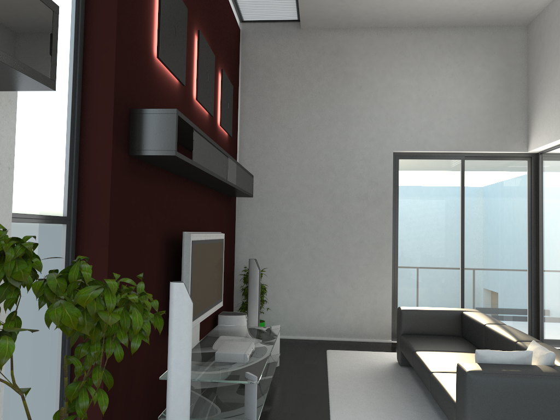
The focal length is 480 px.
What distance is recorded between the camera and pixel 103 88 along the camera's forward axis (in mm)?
2876

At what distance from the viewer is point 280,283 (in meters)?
6.97

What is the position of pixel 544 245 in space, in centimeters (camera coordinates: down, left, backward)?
(49, -359, -658)

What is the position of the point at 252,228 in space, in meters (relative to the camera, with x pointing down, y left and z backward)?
(0.27, 0.40, -7.04)

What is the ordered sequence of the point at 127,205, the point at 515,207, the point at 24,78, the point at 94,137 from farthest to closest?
the point at 515,207 > the point at 127,205 > the point at 94,137 > the point at 24,78

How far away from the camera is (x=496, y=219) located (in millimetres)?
6889

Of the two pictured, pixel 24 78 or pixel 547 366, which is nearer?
pixel 24 78

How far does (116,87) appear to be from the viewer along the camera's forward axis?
2.90 meters

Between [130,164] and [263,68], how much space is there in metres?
4.45

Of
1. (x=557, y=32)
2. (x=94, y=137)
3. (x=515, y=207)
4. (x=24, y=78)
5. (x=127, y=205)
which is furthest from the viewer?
(x=515, y=207)

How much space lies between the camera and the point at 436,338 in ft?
17.2

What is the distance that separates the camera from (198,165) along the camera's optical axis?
3668 millimetres

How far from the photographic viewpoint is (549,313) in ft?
21.0

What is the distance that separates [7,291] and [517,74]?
285 inches

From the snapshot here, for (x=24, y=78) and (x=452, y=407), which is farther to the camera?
(x=452, y=407)

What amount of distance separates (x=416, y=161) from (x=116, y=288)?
6482 mm

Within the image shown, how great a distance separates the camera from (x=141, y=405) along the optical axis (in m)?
3.40

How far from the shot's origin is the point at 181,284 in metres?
3.17

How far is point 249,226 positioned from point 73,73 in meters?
4.43

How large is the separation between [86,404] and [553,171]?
6637mm

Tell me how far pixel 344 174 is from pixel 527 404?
14.4 feet

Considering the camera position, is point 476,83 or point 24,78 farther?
point 476,83

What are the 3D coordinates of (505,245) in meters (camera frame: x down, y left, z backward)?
(0.50, -3.19, -6.86)
